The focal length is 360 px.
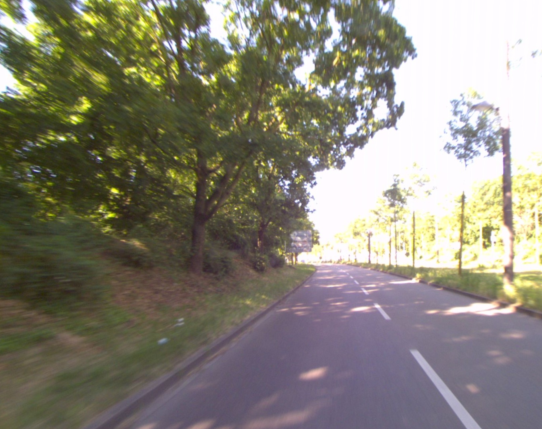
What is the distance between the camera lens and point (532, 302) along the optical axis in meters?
7.79

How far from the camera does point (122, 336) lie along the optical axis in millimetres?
6415

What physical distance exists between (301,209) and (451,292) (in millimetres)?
11933

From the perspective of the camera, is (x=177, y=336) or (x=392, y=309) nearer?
(x=177, y=336)

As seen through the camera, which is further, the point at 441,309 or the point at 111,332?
the point at 441,309

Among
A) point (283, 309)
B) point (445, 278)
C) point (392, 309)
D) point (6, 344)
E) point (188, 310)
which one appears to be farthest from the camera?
point (445, 278)

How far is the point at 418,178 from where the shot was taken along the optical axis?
952 inches

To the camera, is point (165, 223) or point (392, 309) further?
point (165, 223)

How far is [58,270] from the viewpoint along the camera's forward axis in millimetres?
5660

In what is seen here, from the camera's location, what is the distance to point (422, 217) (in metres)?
53.2

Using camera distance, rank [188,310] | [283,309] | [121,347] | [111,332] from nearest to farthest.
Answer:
[121,347]
[111,332]
[188,310]
[283,309]

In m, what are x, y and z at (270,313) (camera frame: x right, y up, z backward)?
(0.06, -2.92, -10.65)

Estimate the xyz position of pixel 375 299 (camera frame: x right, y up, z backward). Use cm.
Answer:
(397, -316, -1278)

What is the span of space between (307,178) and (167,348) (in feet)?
51.9

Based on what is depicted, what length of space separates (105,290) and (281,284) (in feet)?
36.7

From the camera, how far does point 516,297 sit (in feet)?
28.2

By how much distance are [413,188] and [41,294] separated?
2439 centimetres

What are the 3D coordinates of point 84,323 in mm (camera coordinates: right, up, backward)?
(-2840, -1762, -6274)

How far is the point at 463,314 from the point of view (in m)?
8.60

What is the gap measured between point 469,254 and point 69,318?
2629 inches

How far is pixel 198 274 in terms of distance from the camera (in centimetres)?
1242

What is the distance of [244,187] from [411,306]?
784 cm

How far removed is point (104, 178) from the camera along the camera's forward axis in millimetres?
14198
